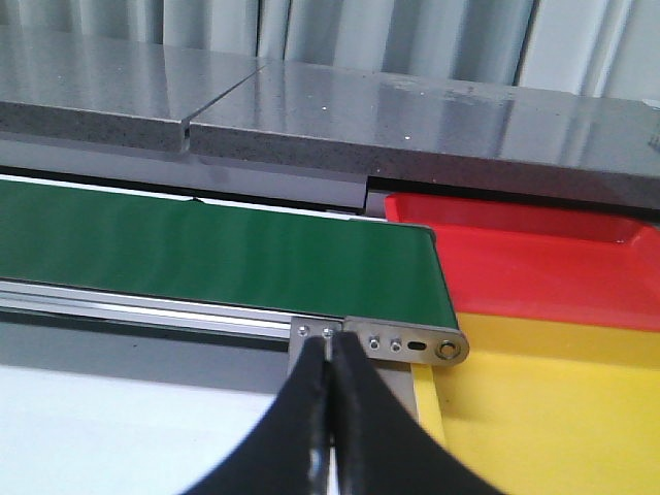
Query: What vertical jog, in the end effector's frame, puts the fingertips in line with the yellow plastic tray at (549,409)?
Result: Move the gripper 17.0 centimeters down.
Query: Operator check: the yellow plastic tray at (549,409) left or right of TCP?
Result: For the yellow plastic tray at (549,409), it's right.
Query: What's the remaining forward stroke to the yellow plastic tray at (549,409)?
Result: Roughly 19.8 centimeters ahead of the tips.
